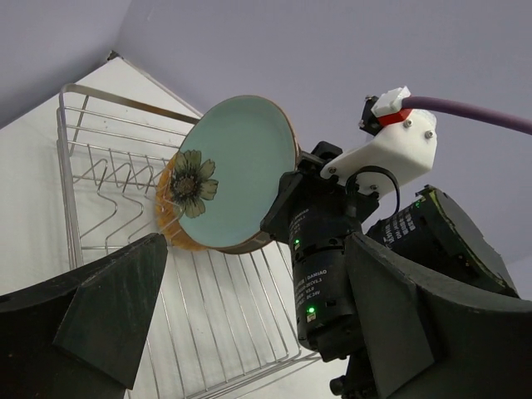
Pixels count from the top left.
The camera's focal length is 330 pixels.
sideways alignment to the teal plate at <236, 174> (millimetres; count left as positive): 33
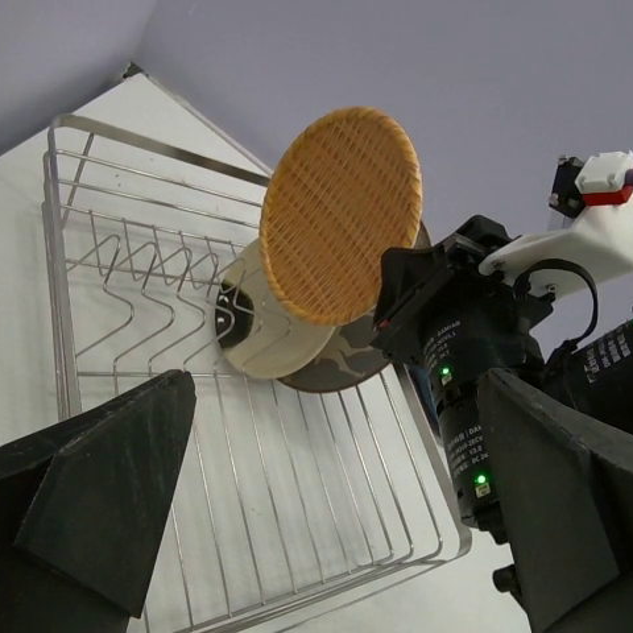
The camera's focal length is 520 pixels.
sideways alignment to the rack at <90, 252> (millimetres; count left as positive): 234
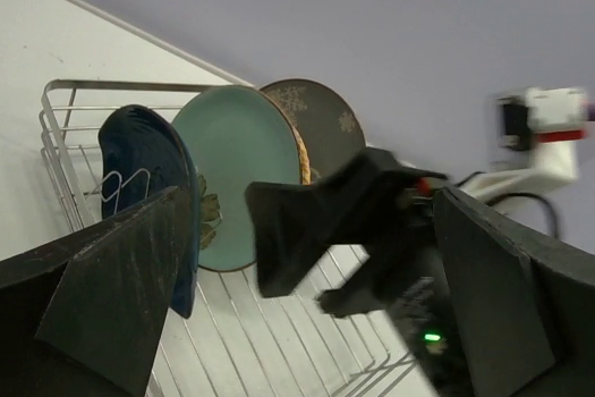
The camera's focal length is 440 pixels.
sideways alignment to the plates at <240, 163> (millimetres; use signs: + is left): 89
